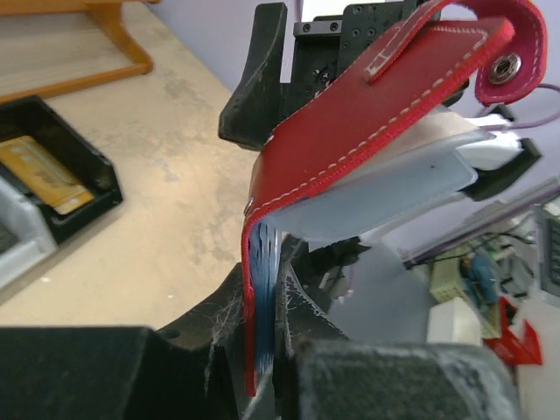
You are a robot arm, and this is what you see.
Give me the depth of pixel (126, 18). In centimetres, please.
Roughly 78.8 cm.
From pixel (126, 18), how far is pixel (10, 212) in centimetres?
Straight line: 59.7 cm.
Which lies at a shorter distance from the camera: pixel (207, 19) or pixel (175, 142)?
Pixel (175, 142).
Is pixel (10, 212) farther from the camera than pixel (541, 267)? (Y/N)
N
Depth reading at pixel (278, 221) in centimetres?
It's roughly 10.6 cm from the lens.
Say how far pixel (175, 142) is from pixel (278, 221). In centimetres, please.
Around 63.9 cm.
